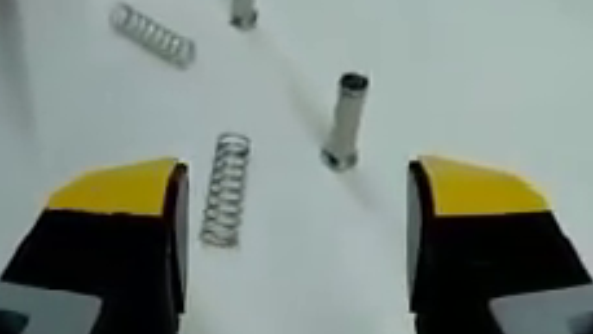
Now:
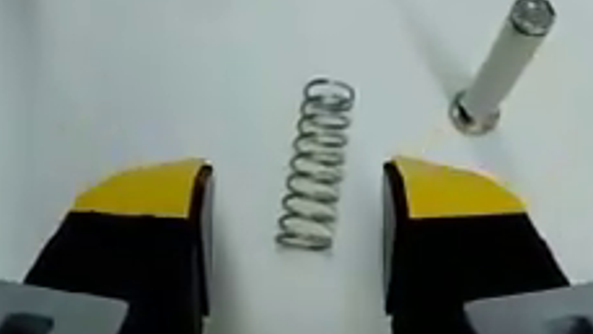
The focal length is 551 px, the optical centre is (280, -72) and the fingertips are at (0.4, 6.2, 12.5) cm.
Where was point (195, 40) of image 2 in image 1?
[142, 111]
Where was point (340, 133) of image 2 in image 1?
[241, 170]
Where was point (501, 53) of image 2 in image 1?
[342, 111]
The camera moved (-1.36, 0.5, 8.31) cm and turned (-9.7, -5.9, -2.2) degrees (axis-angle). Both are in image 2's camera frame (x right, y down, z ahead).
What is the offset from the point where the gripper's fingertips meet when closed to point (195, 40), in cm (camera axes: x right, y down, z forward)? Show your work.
Match in image 1: (142, 111)
Lens distortion: too large to triangulate
Estimated depth ≈ 18.6 cm
Right of the camera = (x - centre x) × depth / focal length = (195 - 280) × 18.6 / 551 = -2.9 cm
Down from the camera = (y - centre y) × depth / focal length = (40 - (-72)) × 18.6 / 551 = 3.8 cm
Offset = (right, down, depth) - fingertips = (-2.9, 3.8, 18.6) - (0.4, 6.2, 12.5) = (-3.3, -2.4, 6.1) cm
Would the fingertips close on that exact spot? no
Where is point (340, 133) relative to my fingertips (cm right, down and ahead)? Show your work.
Match in image 1: (241, 170)
Lens distortion: too large to triangulate
Estimated depth ≈ 15.8 cm
Right of the camera ≈ 1.8 cm
Down from the camera ≈ 6.2 cm
Offset = (right, down, depth) - fingertips = (1.8, 6.2, 15.8) - (0.4, 6.2, 12.5) = (1.4, 0.0, 3.3) cm
Would the fingertips close on that exact spot? no
